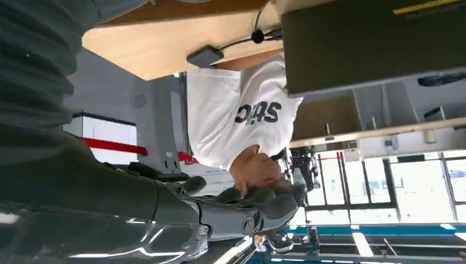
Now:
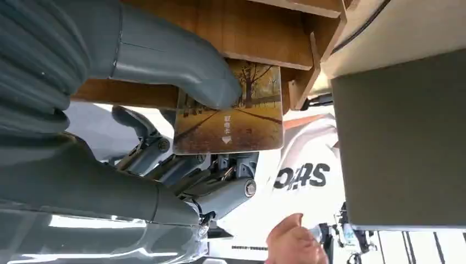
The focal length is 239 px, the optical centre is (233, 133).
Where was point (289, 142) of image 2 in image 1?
[247, 81]
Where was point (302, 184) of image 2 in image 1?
[258, 120]
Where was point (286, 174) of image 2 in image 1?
[244, 110]
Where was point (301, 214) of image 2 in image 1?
[258, 146]
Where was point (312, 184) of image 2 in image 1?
[267, 120]
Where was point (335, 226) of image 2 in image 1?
[287, 171]
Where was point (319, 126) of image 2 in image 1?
[272, 67]
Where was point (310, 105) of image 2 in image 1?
[264, 39]
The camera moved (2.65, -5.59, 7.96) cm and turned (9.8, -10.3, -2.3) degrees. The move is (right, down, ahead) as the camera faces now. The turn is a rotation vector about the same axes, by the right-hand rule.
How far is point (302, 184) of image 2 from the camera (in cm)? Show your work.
In image 1: (258, 120)
Lens distortion: small
Without the rotation = (258, 120) rotated by (-9.8, 10.3, 2.3) degrees = (303, 163)
Disparity in y = 163 - 184 = -21 px
Pixels from centre = 163 - 133 = 30 px
Depth = (focal length × move down - pixels from centre × move ahead) / disparity = (239 × (-5.59) - 30 × 7.96) / (-21) = (-1336.01 - 238.8) / (-21) = -1574.81 / (-21) = 75.0 cm
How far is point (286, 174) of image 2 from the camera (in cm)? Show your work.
In image 1: (244, 110)
Lens distortion: small
Without the rotation = (244, 110) rotated by (-9.8, 10.3, 2.3) degrees = (288, 152)
Disparity in y = 152 - 174 = -22 px
Pixels from centre = 152 - 133 = 19 px
Depth = (focal length × move down - pixels from centre × move ahead) / disparity = (239 × (-5.59) - 19 × 7.96) / (-22) = (-1336.01 - 151.24) / (-22) = -1487.25 / (-22) = 67.6 cm
